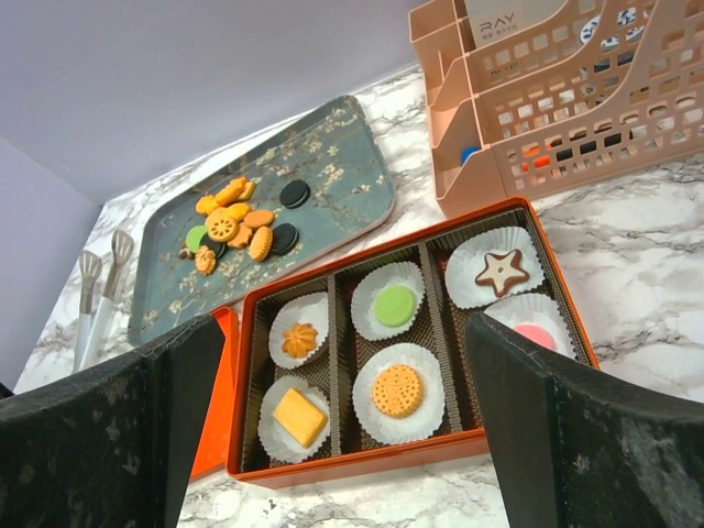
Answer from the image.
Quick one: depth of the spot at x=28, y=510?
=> Looking through the camera, the spot at x=28, y=510 is about 0.066 metres away.
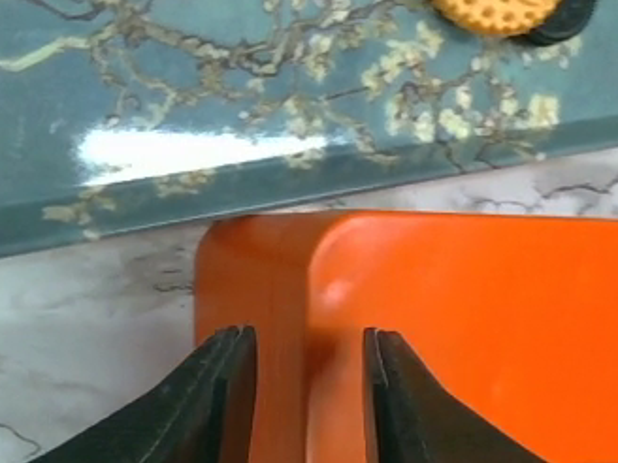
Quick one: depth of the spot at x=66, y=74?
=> Looking through the camera, the spot at x=66, y=74 is about 0.189 metres away.
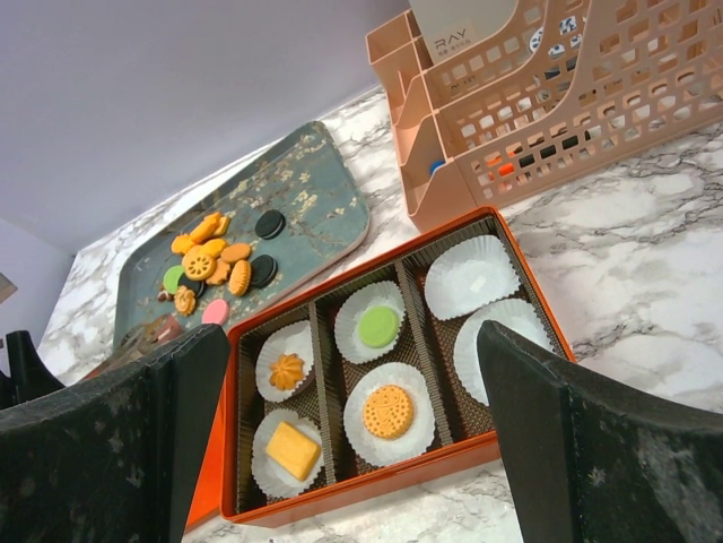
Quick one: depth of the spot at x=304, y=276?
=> Looking through the camera, the spot at x=304, y=276 is about 0.553 metres away.
